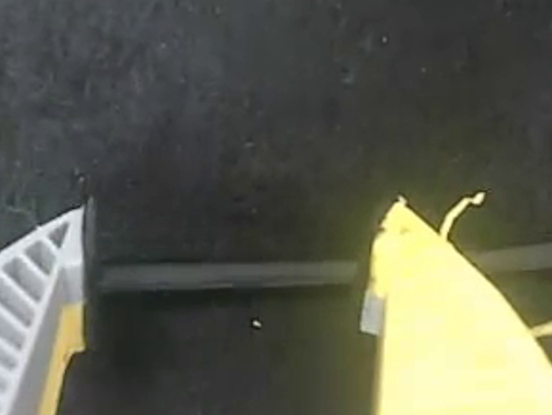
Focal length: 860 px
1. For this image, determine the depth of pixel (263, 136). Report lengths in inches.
5.7
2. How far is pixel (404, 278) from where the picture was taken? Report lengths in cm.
11.6
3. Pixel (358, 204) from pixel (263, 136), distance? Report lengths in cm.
2.0
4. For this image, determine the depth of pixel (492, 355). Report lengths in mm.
102
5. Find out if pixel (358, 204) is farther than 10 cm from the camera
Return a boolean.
True
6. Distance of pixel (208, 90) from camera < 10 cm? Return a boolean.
False
